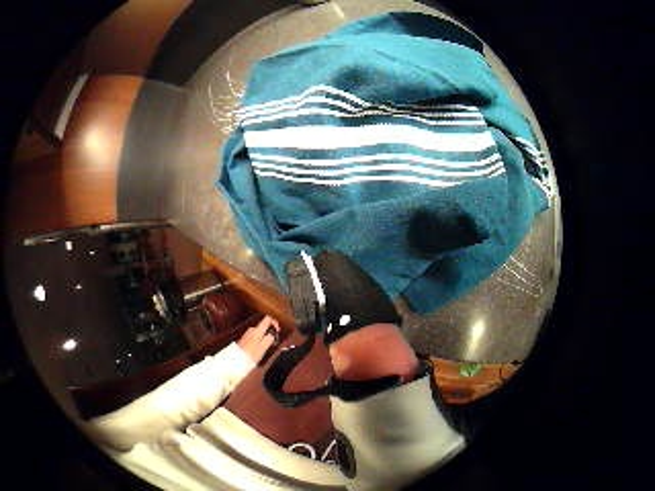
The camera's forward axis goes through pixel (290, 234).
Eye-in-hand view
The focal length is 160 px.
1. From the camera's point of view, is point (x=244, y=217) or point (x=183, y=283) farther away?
Point (x=183, y=283)
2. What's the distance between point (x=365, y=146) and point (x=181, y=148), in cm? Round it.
Approximately 52 centimetres
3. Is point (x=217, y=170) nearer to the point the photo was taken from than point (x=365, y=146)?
Nope
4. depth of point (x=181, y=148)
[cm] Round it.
Approximately 38 centimetres
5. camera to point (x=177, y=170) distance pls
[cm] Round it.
Approximately 41 centimetres
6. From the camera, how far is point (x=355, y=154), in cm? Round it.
Approximately 9 centimetres
